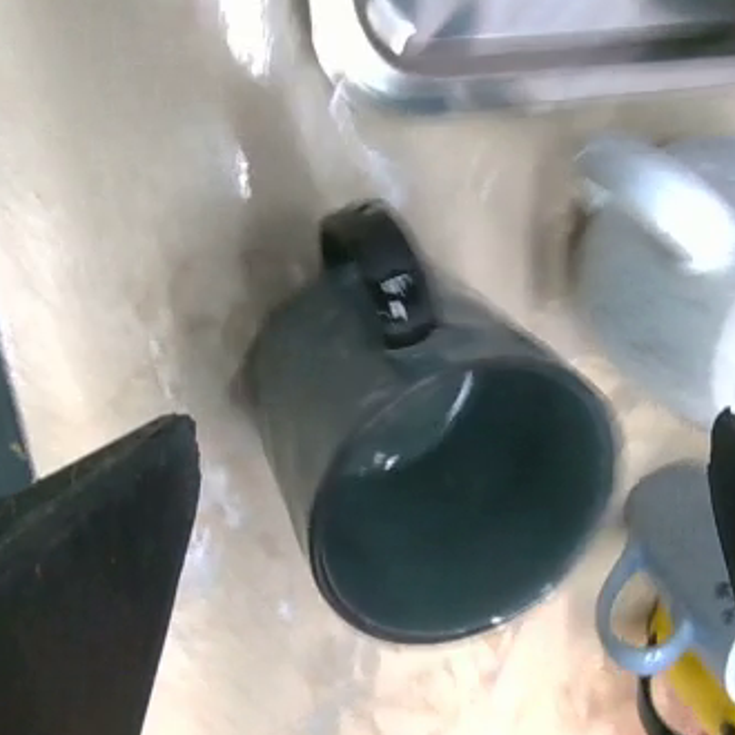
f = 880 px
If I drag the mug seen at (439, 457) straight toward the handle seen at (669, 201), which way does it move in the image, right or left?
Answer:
Right
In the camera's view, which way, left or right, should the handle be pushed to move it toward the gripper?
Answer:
Left
